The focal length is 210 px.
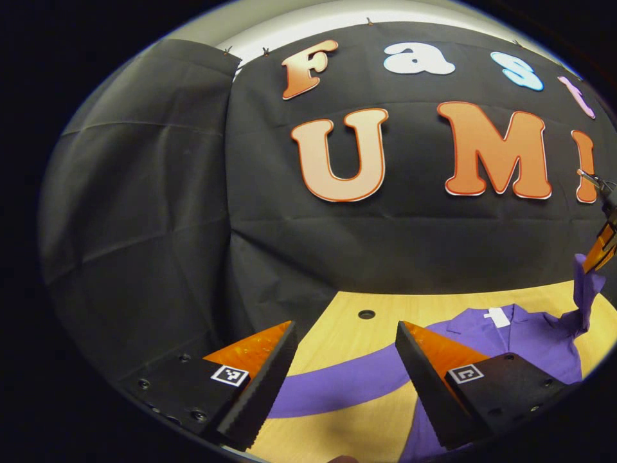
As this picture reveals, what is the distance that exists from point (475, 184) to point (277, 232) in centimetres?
70.4

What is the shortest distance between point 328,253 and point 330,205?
19.6 centimetres

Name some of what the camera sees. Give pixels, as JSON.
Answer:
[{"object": "sleeve", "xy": [584, 292]}]

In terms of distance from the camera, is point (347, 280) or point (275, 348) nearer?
point (275, 348)

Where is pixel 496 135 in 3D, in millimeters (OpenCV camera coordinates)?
(505, -323, 328)

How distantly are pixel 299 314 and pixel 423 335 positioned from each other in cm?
82.3

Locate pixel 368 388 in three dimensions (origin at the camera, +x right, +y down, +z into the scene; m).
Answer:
(0.103, 0.361, 0.287)

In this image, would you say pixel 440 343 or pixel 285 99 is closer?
pixel 440 343

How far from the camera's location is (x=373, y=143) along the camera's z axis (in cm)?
54.3

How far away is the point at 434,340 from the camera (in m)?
0.096

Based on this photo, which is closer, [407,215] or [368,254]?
[407,215]

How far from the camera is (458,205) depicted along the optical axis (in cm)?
47.8

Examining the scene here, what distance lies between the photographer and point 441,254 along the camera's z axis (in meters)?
0.565

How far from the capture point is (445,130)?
1.372 feet

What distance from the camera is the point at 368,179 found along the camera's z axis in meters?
0.590

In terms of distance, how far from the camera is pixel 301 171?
0.692 meters

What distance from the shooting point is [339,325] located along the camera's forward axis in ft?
1.784

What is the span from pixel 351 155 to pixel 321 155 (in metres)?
0.101
